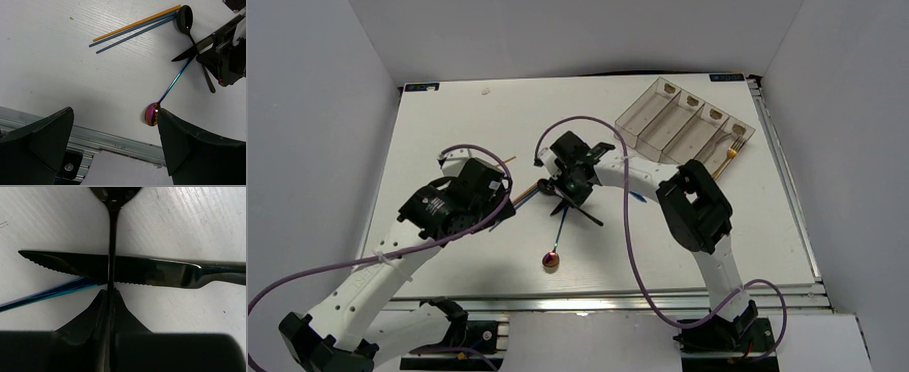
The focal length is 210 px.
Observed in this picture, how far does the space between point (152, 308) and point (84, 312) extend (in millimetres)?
65

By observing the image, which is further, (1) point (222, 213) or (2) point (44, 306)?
(2) point (44, 306)

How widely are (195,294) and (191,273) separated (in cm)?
1.8

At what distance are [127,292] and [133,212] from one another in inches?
2.14

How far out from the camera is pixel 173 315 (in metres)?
0.156

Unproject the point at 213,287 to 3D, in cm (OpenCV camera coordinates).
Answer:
(6.1, 0.5, 14.4)

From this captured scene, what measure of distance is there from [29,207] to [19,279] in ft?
0.169

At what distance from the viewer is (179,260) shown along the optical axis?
0.443ft

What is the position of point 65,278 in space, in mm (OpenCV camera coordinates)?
(-39, -1, 143)

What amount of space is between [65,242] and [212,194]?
0.090 metres

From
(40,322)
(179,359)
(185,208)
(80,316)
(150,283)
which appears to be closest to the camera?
(179,359)

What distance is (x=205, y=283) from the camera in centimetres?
14.1

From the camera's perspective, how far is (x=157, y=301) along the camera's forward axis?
0.493 feet

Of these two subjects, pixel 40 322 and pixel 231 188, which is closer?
pixel 231 188

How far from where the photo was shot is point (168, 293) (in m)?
0.147

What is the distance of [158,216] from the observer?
0.122 metres

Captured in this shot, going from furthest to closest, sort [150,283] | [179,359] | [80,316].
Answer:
[150,283], [80,316], [179,359]

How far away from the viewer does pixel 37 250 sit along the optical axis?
13.3 centimetres

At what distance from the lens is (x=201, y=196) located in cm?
11.6

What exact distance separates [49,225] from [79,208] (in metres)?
0.021

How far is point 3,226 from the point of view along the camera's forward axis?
12.6 cm

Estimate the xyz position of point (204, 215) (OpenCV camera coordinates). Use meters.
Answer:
(0.047, -0.037, 0.121)

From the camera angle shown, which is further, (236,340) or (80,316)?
(236,340)
